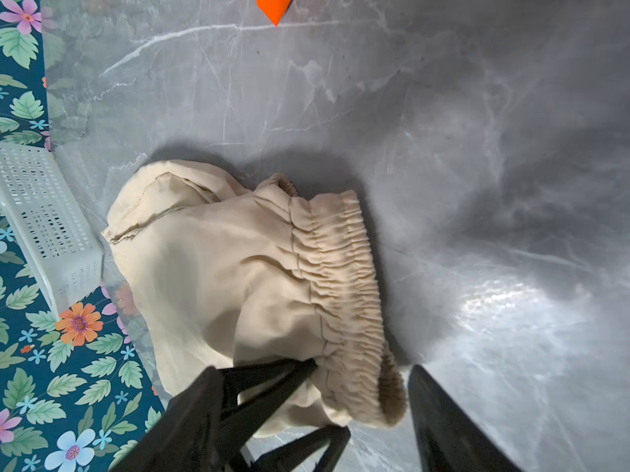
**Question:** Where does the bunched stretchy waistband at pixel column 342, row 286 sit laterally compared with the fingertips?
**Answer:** Right by 19 millimeters.

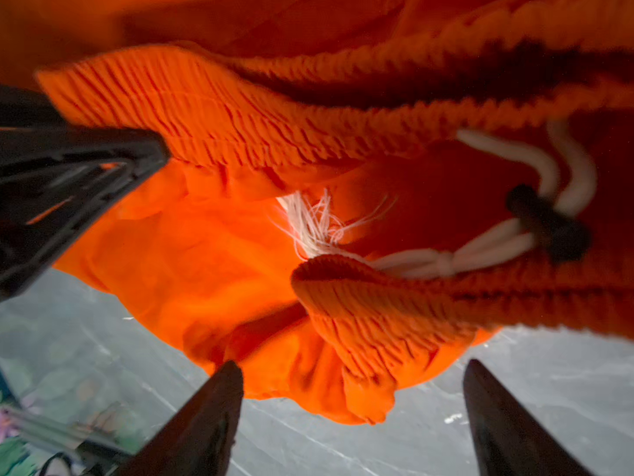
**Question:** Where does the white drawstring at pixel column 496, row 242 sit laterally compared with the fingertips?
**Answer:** Right by 44 millimeters.

